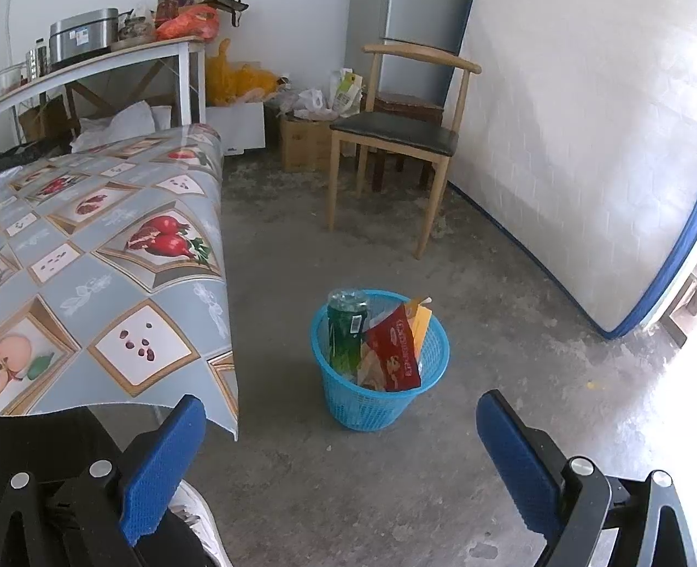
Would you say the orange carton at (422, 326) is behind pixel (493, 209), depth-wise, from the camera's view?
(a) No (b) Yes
a
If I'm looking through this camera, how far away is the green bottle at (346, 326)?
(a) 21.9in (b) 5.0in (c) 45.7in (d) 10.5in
a
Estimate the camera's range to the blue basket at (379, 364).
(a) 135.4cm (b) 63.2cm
b
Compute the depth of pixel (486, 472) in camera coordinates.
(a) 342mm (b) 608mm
b
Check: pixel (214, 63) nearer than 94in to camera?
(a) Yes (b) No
a
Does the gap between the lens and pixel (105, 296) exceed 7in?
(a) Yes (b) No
a
